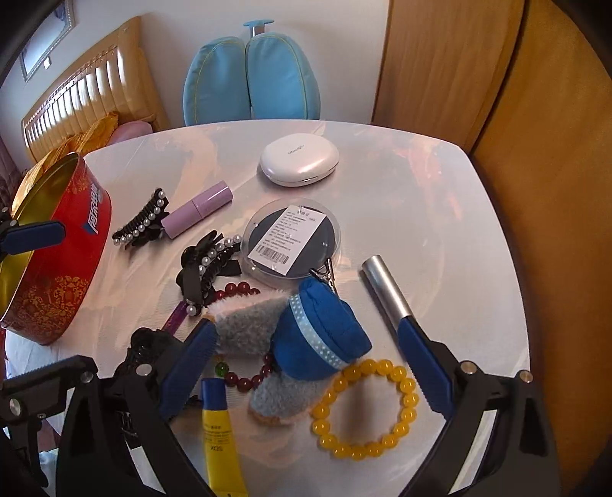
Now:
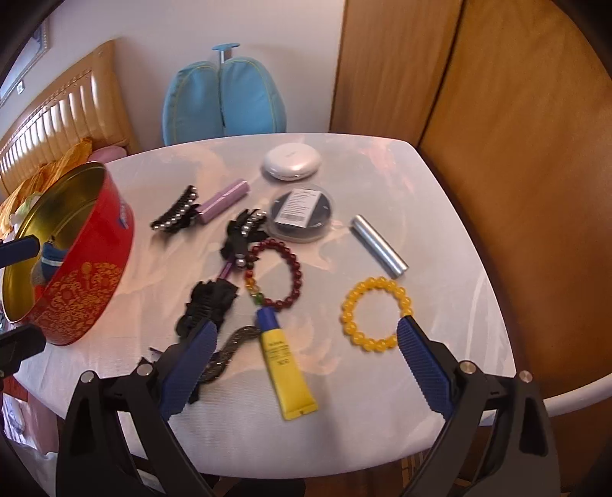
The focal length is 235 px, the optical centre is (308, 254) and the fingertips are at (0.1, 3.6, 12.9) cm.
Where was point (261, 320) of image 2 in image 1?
[206, 393]
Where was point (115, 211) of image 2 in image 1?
[82, 216]
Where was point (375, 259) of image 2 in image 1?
[385, 327]
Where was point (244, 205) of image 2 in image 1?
[223, 218]
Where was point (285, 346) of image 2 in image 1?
[224, 432]
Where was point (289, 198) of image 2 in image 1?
[278, 219]
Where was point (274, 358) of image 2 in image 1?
[209, 441]
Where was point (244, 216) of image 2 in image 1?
[207, 243]
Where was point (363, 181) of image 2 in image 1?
[394, 195]
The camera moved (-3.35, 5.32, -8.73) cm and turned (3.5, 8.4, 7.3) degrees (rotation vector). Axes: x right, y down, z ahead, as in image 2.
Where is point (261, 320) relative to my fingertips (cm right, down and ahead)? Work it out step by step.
Same point in image 1: (206, 393)
Lens distortion: too large to triangulate
Estimated depth ≈ 19.5 cm
Right of the camera ≈ -4.1 cm
Down from the camera ≈ 5.7 cm
From the fingertips = (right, down, depth) - fingertips = (-4.1, 5.7, 19.5) - (0.1, 3.6, 12.9) = (-4.2, 2.1, 6.6) cm
Is that point where the fingertips would close? no
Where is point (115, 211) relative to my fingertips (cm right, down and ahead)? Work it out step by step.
Same point in image 1: (82, 216)
Lens distortion: too large to triangulate
Estimated depth ≈ 20.9 cm
Right of the camera ≈ -23.4 cm
Down from the camera ≈ -5.2 cm
From the fingertips = (right, down, depth) - fingertips = (-23.4, -5.2, 20.9) - (0.1, 3.6, 12.9) = (-23.5, -8.8, 8.0) cm
Is that point where the fingertips would close? no
